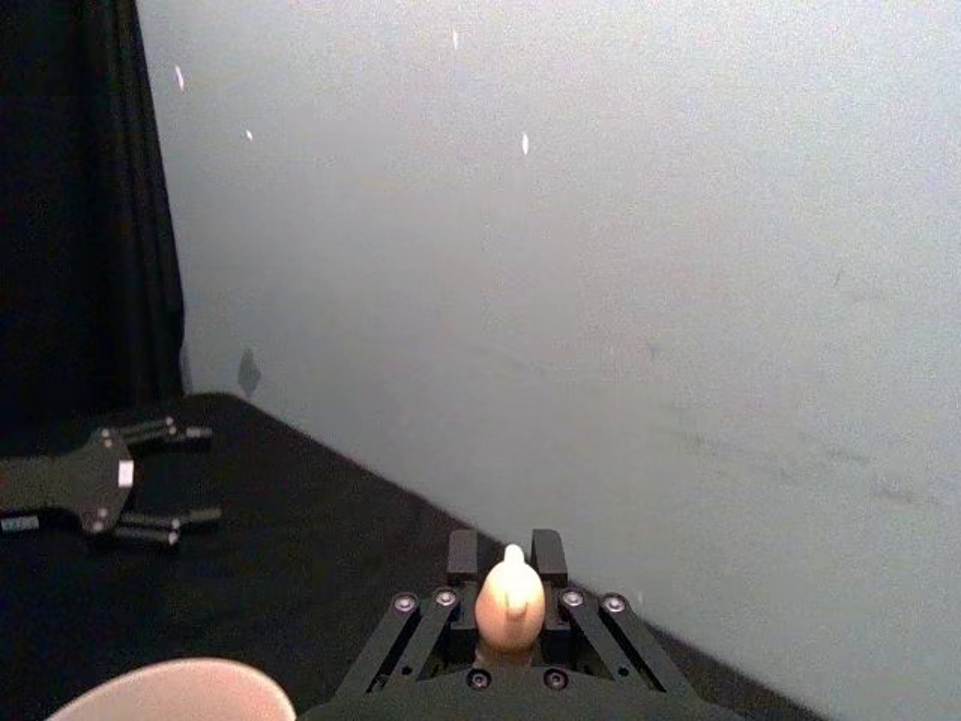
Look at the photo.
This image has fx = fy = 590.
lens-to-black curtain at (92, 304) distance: 35.7 inches
